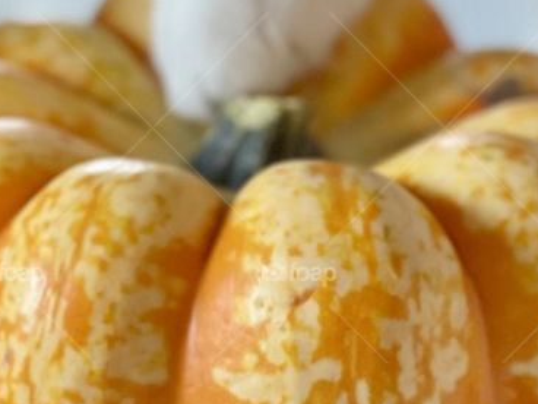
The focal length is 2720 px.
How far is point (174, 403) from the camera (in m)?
0.399
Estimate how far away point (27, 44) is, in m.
0.464
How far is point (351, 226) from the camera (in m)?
0.397
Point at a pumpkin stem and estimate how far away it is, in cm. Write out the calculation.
Position in the image: (252, 139)
Edge pixels: (192, 167), (309, 113)
Apparent span = sqrt((309 - 192)^2 + (167 - 113)^2) = 129 px
Actual span: about 2.0 cm
Depth = focal length * actual span / apparent span = 2720 * 2.0 / 129 = 42.2 cm
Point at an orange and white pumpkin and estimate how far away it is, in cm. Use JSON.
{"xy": [259, 365], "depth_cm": 39.2}
